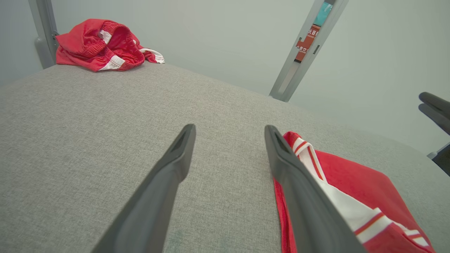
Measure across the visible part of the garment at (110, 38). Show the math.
Physical size ~ 10.2 cm
Endpoints: (110, 20), (110, 69)
Size in pixels = 69 - 20 = 49 px
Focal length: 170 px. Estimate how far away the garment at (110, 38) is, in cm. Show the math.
Depth = focal length * physical size / size in pixels = 170 * 10.2 / 49 = 35.4 cm
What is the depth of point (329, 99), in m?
0.749
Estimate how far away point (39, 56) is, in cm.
60.0
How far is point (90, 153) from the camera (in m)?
0.200
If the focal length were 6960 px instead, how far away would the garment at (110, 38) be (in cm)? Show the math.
Depth = focal length * physical size / size in pixels = 6960 * 10.2 / 49 = 1448.8 cm
